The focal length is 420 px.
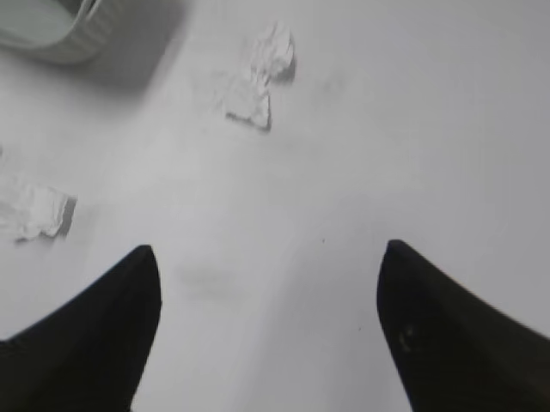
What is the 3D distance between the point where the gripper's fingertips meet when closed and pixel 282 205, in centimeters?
28.0

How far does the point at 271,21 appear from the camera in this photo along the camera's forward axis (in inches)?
16.02

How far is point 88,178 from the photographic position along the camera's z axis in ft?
1.283

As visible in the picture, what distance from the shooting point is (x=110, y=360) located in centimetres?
8.7

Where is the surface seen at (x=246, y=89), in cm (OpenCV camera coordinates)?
(-2.8, -9.2, 38.5)

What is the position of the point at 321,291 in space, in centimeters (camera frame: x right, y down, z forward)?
(4.3, 9.6, 40.1)

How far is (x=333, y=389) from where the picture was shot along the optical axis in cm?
39.9

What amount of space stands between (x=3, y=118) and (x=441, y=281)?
16.51 inches

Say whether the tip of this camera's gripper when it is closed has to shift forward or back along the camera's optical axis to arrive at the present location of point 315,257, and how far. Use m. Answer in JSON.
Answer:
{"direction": "forward", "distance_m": 0.280}

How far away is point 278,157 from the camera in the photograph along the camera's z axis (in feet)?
1.320

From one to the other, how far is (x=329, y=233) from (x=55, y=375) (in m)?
0.348

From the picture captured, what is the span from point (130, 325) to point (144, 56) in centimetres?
35.1

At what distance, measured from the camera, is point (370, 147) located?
40.8 centimetres

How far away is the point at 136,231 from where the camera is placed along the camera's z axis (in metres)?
0.392

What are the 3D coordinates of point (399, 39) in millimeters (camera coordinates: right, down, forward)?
(119, -148, 414)

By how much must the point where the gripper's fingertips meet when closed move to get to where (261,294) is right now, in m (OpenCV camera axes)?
(-0.013, 0.073, 0.276)

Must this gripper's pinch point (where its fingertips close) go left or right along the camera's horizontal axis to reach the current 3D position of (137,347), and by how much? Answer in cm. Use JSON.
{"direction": "left", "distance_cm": 3.3}

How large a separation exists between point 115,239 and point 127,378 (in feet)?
1.034

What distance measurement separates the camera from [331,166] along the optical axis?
0.405m

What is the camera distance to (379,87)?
411 millimetres

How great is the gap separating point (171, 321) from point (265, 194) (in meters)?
0.146

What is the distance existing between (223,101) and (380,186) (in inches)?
6.74
